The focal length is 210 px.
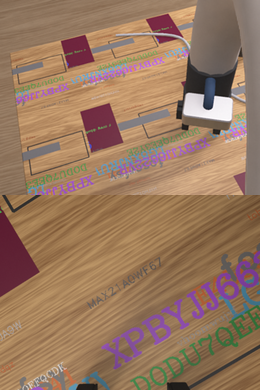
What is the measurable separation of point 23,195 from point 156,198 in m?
0.091

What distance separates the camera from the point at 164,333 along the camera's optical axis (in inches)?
5.55

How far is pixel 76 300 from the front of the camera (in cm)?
14.4

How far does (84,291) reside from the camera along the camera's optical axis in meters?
0.144

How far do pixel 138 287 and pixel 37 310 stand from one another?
0.232ft

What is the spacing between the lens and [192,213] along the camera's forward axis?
0.463 feet

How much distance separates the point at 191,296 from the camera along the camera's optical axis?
140 mm

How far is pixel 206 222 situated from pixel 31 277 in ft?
0.407

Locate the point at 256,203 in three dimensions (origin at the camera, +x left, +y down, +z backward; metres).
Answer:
(-0.082, -0.058, -0.139)

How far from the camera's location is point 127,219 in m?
0.143

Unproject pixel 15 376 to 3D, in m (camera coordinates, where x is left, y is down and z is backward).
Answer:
(0.078, 0.058, -0.146)

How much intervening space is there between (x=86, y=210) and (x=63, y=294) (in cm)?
5.9

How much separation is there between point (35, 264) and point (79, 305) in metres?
0.042

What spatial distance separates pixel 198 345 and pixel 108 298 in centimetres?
6.7

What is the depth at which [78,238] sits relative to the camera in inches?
5.70

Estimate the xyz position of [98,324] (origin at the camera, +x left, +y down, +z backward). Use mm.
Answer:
(21, 22, -143)

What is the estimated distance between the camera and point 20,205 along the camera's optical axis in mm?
147

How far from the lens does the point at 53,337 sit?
145 mm
